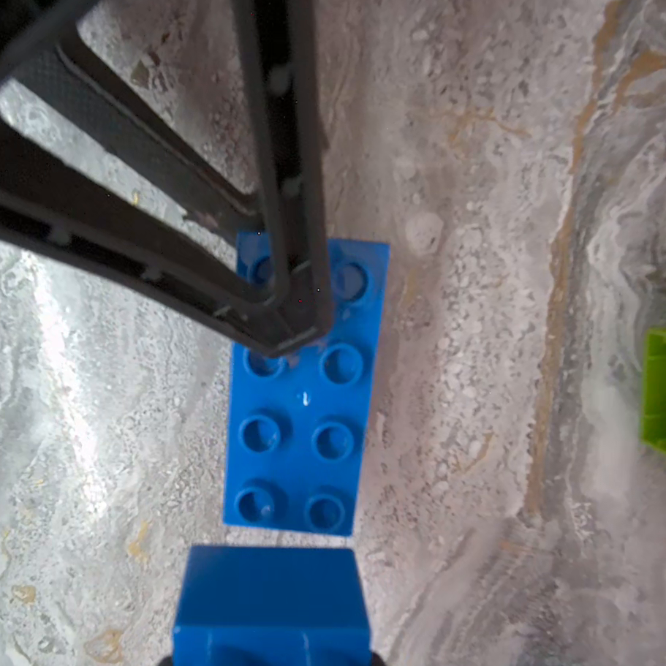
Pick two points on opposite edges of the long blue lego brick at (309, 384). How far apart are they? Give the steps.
Actual size ≈ 3.1 cm
Endpoints: (230, 375), (371, 392)
Size in the image = √((371 − 230)² + (392 − 375)²) = 142 px
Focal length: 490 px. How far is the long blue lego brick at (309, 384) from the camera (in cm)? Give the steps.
Depth = focal length × actual size / size in the image = 490 × 3.1 / 142 = 10.7 cm
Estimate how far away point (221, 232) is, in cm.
12.1
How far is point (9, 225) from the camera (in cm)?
6.8
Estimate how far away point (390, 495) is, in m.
0.156
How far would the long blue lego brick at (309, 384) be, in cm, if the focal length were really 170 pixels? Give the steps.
Depth = focal length × actual size / size in the image = 170 × 3.1 / 142 = 3.7 cm
